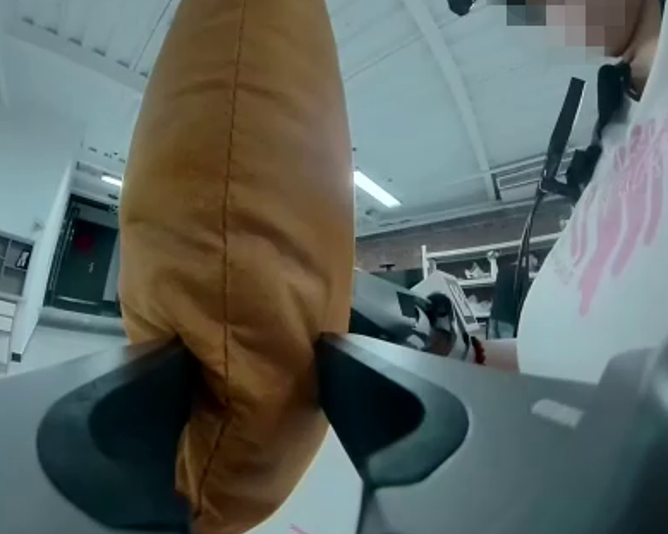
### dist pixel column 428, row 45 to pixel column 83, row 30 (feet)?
8.9

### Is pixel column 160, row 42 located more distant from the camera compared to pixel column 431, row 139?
No.

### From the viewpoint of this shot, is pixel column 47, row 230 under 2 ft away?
No.

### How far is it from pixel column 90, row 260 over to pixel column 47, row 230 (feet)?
8.8

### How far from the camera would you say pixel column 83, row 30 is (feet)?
2.6

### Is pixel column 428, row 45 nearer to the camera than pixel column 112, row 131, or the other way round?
pixel column 428, row 45

